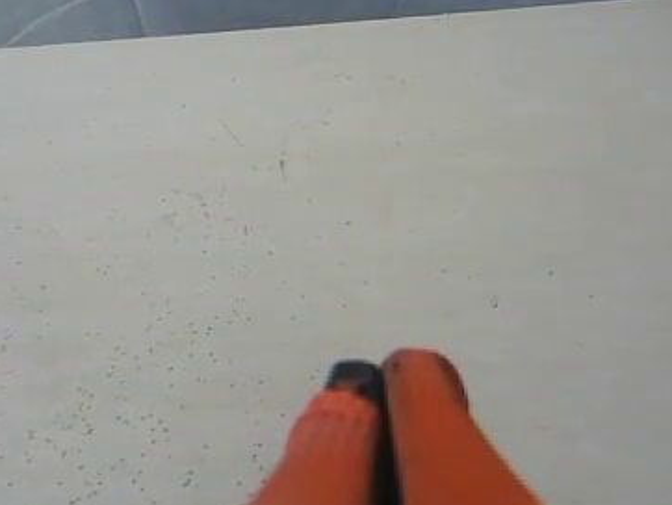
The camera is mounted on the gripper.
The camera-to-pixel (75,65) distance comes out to 72.4 centimeters.
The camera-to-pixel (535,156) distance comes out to 58.6 centimeters.
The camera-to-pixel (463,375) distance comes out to 46.8 centimeters.
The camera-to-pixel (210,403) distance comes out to 47.3 centimeters.
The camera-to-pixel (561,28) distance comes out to 69.4 centimeters.
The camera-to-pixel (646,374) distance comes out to 45.7 centimeters.
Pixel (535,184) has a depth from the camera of 56.7 centimeters.
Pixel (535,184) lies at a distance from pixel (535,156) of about 2.8 centimeters.
